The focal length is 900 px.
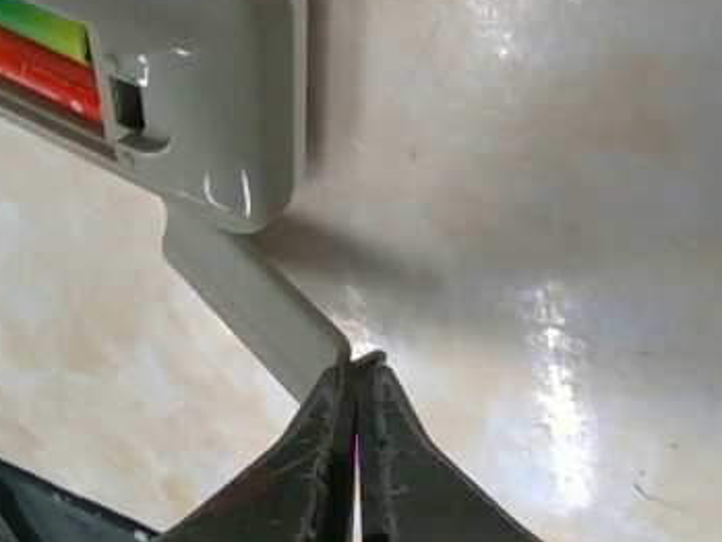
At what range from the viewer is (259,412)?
0.21 metres

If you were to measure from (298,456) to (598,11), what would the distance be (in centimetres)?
6.4

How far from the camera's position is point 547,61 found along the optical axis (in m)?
0.12

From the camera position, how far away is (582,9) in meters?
0.11

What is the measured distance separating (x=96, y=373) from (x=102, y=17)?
0.483ft

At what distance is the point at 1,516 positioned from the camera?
36.0 cm

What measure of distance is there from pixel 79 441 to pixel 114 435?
0.03 meters

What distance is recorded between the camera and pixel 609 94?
0.373ft

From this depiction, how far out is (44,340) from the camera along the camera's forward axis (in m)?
0.26

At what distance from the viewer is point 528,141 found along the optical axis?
12.5cm

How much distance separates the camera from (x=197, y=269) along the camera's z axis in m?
0.17

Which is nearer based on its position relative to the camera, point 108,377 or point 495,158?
point 495,158

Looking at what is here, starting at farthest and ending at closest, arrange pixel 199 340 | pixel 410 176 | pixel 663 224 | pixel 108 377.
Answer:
pixel 108 377 → pixel 199 340 → pixel 410 176 → pixel 663 224

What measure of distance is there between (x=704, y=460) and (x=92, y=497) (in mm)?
236

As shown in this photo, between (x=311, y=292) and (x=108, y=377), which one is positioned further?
(x=108, y=377)

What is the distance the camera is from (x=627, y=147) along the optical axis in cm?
11.7

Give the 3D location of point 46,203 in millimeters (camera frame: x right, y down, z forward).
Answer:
(-74, -16, 211)

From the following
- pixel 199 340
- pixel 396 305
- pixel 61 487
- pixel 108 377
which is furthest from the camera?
pixel 61 487

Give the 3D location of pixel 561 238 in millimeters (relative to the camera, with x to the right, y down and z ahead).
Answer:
(30, -5, 132)

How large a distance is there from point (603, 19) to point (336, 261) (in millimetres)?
72

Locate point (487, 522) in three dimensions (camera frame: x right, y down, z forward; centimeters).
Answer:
(1.2, 2.4, 8.4)

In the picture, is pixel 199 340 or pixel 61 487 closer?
pixel 199 340

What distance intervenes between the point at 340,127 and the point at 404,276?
0.03 meters
